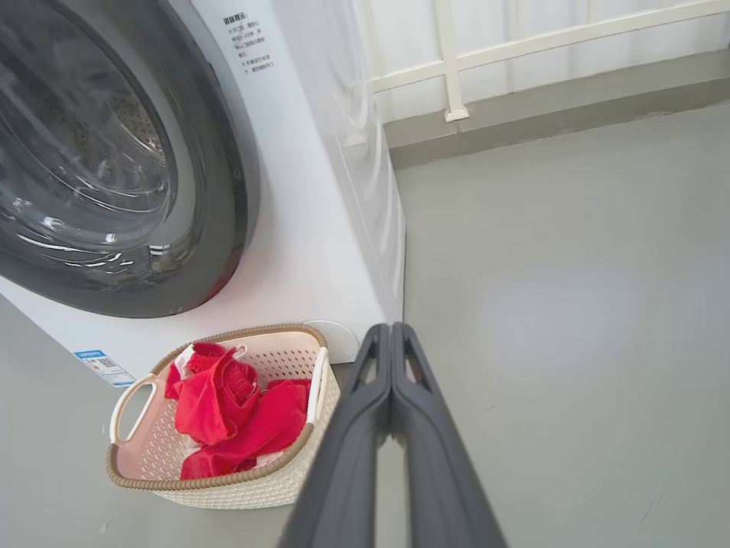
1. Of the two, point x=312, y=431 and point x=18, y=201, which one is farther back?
Point x=18, y=201.
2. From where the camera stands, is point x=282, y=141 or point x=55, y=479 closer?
Point x=282, y=141.
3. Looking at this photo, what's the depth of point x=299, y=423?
Around 56.0 cm.
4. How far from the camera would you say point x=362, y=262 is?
Around 51.3 cm.
